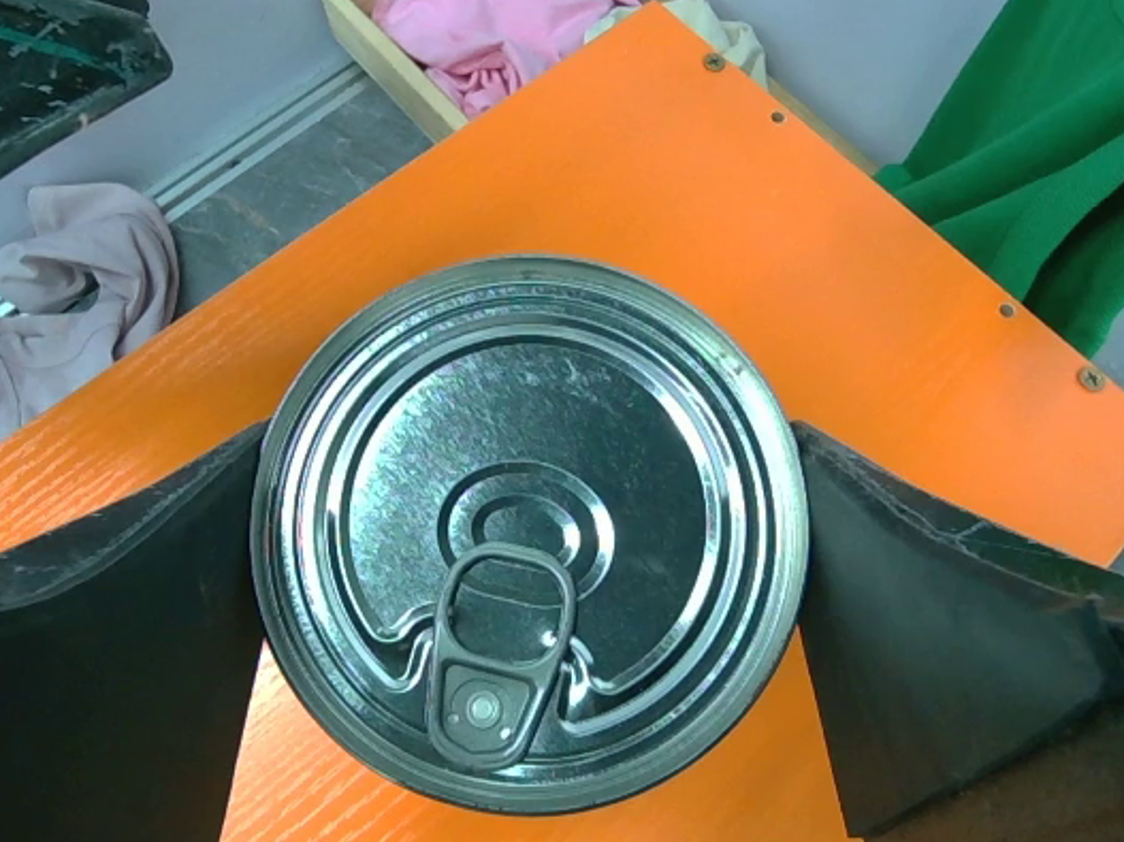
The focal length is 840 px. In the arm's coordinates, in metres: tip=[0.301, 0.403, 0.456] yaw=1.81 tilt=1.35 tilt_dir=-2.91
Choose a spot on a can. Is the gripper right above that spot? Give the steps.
Can: pixel (530, 506)
Spot straight below the gripper: (531, 448)
Error right in the image: about 0.000 m
Error up in the image: about -0.017 m
Image right, in the arm's axes = (cos(yaw), sin(yaw)) = (cos(1.81), sin(1.81)) = (-0.237, 0.972)
Image up, in the arm's axes = (-sin(yaw), cos(yaw)) = (-0.972, -0.237)
Move = error right * image right + error up * image up = 0.000 * (-0.237, 0.972) + (-0.017) * (-0.972, -0.237) = (0.017, 0.004) m
New position = tip + move = (0.301, 0.403) + (0.017, 0.004) = (0.318, 0.407) m
Length of the move = sqrt(0.017^2 + 0.004^2) = 0.017 m
Lined up (within 0.02 m)? 0.017 < 0.02, so yes
